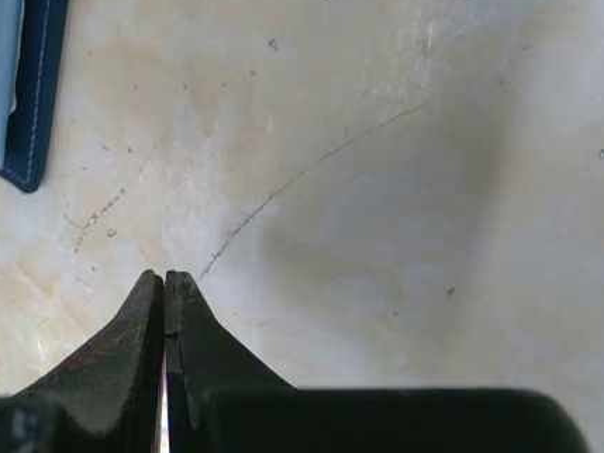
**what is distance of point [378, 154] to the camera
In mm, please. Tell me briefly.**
Point [378, 154] is at a depth of 148 mm.

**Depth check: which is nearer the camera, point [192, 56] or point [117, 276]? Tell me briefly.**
Comparing how far point [192, 56] and point [117, 276] are from the camera, the nearer is point [192, 56].

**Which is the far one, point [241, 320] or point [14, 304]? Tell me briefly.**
Looking at point [241, 320] and point [14, 304], the one further back is point [14, 304].

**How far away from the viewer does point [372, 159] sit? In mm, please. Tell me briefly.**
Point [372, 159] sits 149 mm from the camera.

